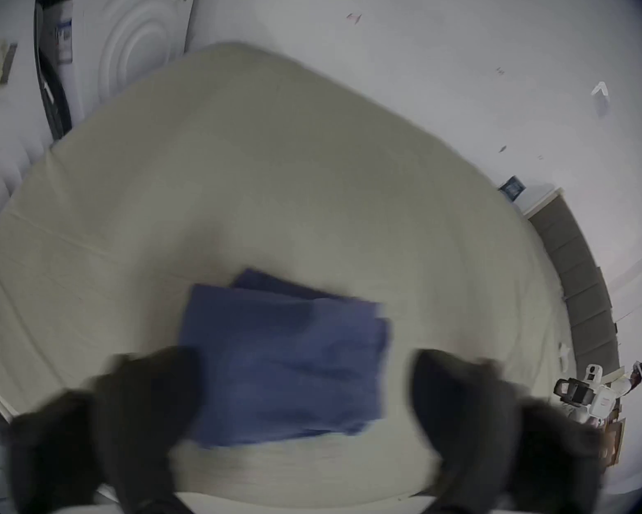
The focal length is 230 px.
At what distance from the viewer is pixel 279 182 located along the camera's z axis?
34.1 centimetres

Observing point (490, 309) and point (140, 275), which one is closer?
point (140, 275)

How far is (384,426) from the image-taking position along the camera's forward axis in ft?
0.786

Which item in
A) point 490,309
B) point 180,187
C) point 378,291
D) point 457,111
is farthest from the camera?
point 457,111

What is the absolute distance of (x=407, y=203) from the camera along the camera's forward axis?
468 mm

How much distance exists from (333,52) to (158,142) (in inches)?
31.91

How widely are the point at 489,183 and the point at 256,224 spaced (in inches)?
47.68

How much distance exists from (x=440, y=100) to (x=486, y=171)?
0.533m

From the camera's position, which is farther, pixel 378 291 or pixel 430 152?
pixel 430 152

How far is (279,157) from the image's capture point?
36.8 centimetres

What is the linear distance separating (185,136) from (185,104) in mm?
111

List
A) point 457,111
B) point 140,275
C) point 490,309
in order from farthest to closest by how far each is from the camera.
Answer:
point 457,111 > point 490,309 > point 140,275

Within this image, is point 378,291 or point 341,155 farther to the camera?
point 341,155

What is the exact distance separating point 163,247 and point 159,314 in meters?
0.079

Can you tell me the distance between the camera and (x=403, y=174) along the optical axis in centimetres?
52.4

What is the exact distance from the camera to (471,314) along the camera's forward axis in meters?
0.401

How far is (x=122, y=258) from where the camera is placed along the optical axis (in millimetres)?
200

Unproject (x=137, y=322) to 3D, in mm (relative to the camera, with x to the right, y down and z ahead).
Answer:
(-186, 70, 184)

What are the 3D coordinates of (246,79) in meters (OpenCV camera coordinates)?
(-0.185, -0.448, 0.456)

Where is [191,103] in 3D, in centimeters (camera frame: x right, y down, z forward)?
(-25.0, -30.1, 34.3)

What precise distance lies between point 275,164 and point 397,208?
246 mm

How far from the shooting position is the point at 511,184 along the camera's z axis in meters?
1.083

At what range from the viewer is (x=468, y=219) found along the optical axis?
1.921ft
